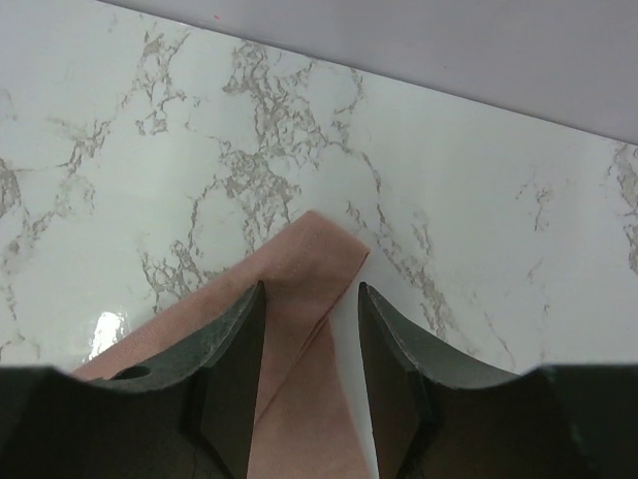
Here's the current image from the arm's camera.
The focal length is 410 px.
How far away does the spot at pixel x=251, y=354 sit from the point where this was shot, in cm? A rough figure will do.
Approximately 11 centimetres.
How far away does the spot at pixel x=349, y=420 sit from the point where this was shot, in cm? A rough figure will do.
Approximately 16 centimetres.
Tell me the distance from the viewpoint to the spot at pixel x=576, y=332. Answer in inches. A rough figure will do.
Approximately 7 inches.
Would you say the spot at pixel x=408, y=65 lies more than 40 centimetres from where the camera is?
No.
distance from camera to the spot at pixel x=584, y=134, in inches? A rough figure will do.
Approximately 7 inches.
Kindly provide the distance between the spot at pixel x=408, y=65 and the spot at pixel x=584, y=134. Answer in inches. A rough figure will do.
Approximately 3 inches.
